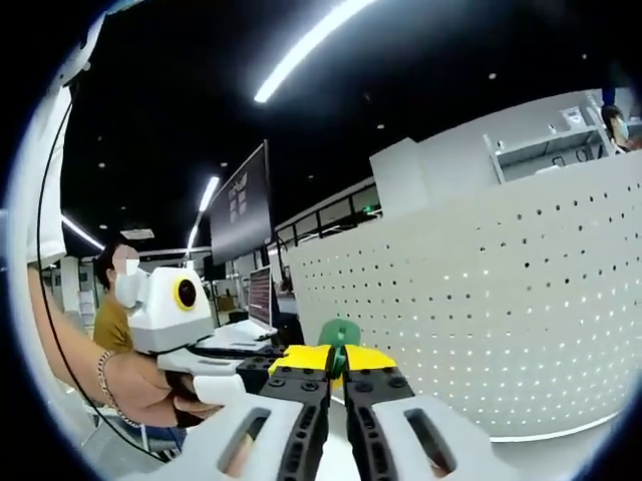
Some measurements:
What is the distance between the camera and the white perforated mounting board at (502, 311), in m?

~0.176 m.

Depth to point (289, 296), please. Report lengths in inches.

~117.7 in.

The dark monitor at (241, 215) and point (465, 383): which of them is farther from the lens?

The dark monitor at (241, 215).

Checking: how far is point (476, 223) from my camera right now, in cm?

~19.7 cm.

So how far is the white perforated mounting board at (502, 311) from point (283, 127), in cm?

~269.3 cm.

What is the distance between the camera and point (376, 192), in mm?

~3709 mm.

